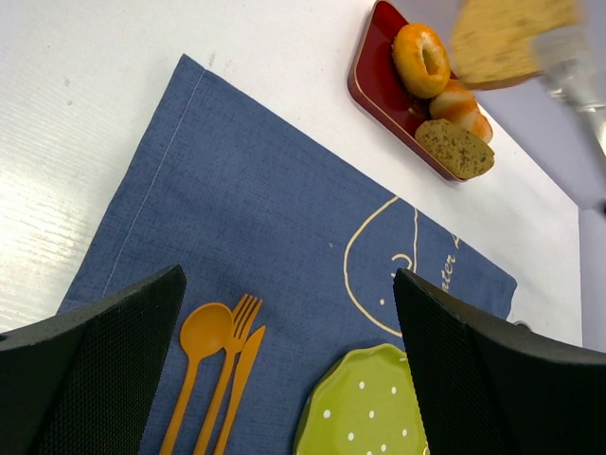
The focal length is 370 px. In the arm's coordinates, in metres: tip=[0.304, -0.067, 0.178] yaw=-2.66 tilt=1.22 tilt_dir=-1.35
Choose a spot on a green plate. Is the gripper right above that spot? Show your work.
Green plate: at (361, 411)
Spot straight below the gripper: (168, 297)
Gap right in the image ≈ 0.196 m
Gap up in the image ≈ -0.100 m
Image right, in the arm's axes = (cos(yaw), sin(yaw)) = (cos(-2.66), sin(-2.66)) = (-0.886, -0.463)
Image up, in the arm's axes = (-sin(yaw), cos(yaw)) = (0.463, -0.886)
Move = gap right * image right + gap up * image up = 0.196 * (-0.886, -0.463) + (-0.100) * (0.463, -0.886) = (-0.220, -0.002) m
New position = tip + move = (0.304, -0.067) + (-0.220, -0.002) = (0.084, -0.069) m
Distance to move = sqrt((-0.220)^2 + (-0.002)^2) = 0.220 m
Lined up (within 0.02 m)? 0.220 >= 0.02, so no
